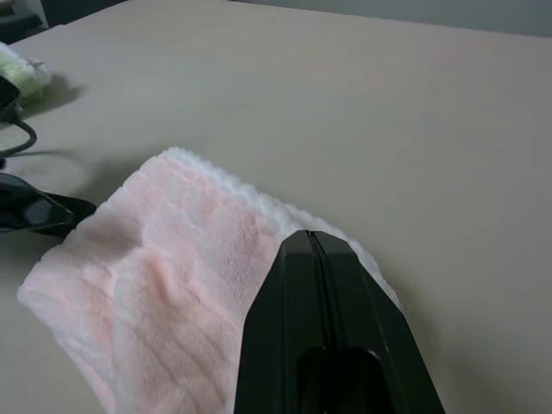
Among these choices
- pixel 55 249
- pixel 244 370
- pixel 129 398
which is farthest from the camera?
pixel 55 249

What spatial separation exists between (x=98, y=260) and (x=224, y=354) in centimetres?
8.6

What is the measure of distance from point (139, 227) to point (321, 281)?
0.438ft

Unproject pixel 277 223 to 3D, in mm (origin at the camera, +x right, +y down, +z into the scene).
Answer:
(2, 6, 129)

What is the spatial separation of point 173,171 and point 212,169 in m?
0.024

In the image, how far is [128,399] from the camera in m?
0.112

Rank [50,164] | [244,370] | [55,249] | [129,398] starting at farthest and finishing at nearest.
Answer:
1. [50,164]
2. [55,249]
3. [129,398]
4. [244,370]

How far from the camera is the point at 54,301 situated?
0.143 meters

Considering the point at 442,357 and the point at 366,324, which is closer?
the point at 366,324

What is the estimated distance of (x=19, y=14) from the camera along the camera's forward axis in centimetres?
89.8

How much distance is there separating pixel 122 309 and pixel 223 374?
0.049 metres

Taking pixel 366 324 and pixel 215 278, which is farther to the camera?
pixel 215 278

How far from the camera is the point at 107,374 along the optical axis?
0.410ft

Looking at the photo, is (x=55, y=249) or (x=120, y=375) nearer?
(x=120, y=375)

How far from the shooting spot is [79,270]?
15.6 cm

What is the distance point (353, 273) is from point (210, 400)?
0.069 meters

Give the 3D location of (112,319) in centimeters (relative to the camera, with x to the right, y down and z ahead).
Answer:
(-6.2, 4.4, 13.1)

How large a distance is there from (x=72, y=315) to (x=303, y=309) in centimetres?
11.6

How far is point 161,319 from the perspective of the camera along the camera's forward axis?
0.411 feet

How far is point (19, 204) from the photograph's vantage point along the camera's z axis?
0.166m

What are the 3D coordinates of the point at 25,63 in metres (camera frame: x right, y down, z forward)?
(-0.258, -0.151, 0.353)

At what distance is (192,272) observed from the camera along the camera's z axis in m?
0.138

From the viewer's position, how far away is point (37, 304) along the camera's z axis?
14.7 centimetres
